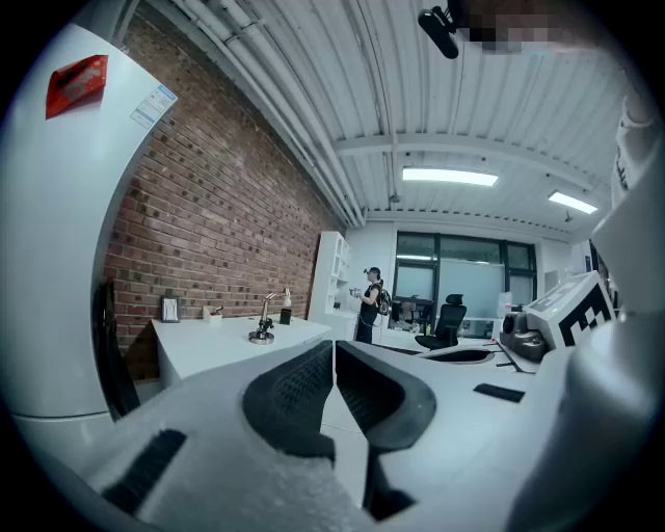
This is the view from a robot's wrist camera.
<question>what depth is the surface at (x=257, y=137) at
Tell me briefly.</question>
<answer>The surface at (x=257, y=137) sits 42.8in from the camera.</answer>
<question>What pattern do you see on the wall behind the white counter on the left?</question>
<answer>Reddish-brown brickwork</answer>
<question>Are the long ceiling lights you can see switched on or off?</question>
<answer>Switched on</answer>
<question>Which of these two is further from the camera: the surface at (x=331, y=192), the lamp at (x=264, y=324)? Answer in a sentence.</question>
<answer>Of the two, the surface at (x=331, y=192) and the lamp at (x=264, y=324), the farther is the surface at (x=331, y=192).</answer>
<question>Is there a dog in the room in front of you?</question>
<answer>No</answer>
